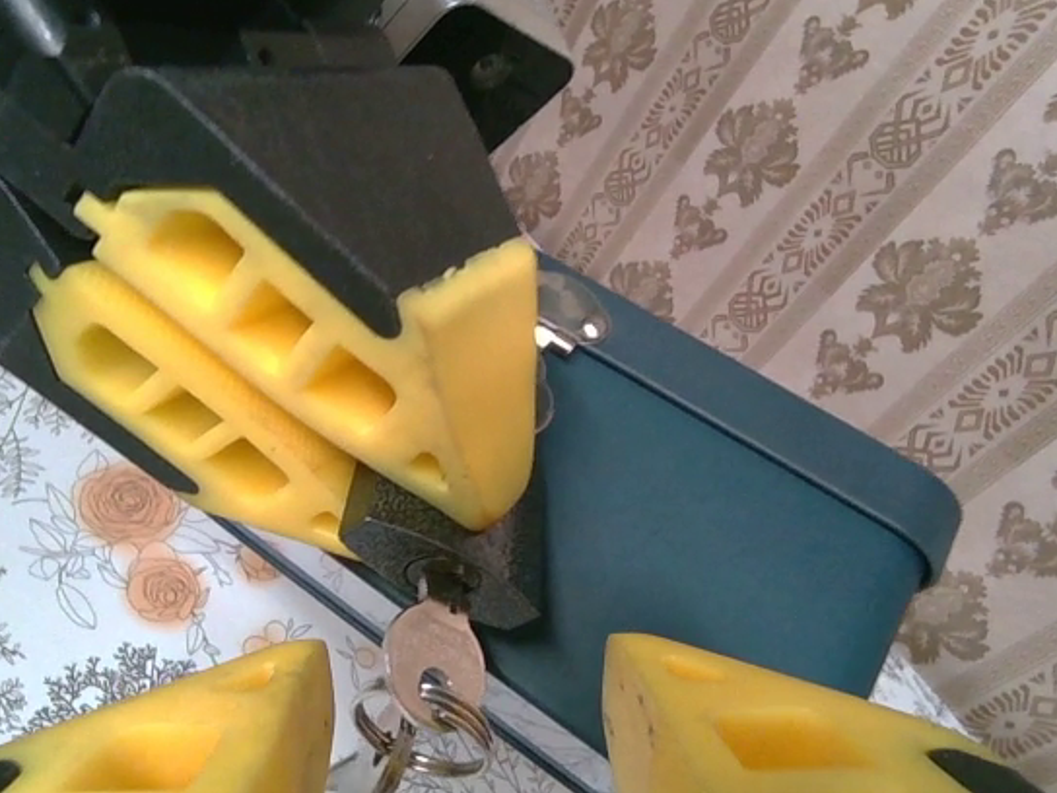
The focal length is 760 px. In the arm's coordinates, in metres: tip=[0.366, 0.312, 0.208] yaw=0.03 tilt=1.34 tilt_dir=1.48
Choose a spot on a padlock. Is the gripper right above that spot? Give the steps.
Padlock: pixel (440, 545)
Going straight down, the gripper lands at: (454, 690)
Gap right in the picture ≈ -0.006 m
Gap up in the picture ≈ 0.016 m
Picture right, in the arm's axes = (cos(yaw), sin(yaw)) = (cos(0.03), sin(0.03)) = (1.000, 0.030)
Picture up, in the arm's axes = (-sin(yaw), cos(yaw)) = (-0.030, 1.000)
Move = gap right * picture right + gap up * picture up = -0.006 * (1.000, 0.030) + 0.016 * (-0.030, 1.000) = (-0.006, 0.016) m
Goal = tip + move = (0.366, 0.312) + (-0.006, 0.016) = (0.360, 0.328) m
Distance to move = sqrt((-0.006)^2 + 0.016^2) = 0.017 m
Lined up (within 0.02 m)? 0.017 < 0.02, so yes
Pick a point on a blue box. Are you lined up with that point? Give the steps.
Blue box: pixel (747, 523)
Going straight down, the gripper lands at: (454, 690)
Gap right in the picture ≈ 0.053 m
Gap up in the picture ≈ 0.038 m
Picture right, in the arm's axes = (cos(yaw), sin(yaw)) = (cos(0.03), sin(0.03)) = (1.000, 0.030)
Picture up, in the arm's axes = (-sin(yaw), cos(yaw)) = (-0.030, 1.000)
Move = gap right * picture right + gap up * picture up = 0.053 * (1.000, 0.030) + 0.038 * (-0.030, 1.000) = (0.052, 0.040) m
Goal = tip + move = (0.366, 0.312) + (0.052, 0.040) = (0.418, 0.352) m
Distance to move = sqrt(0.052^2 + 0.040^2) = 0.066 m
Lined up (within 0.02 m)? 0.066 >= 0.02, so no
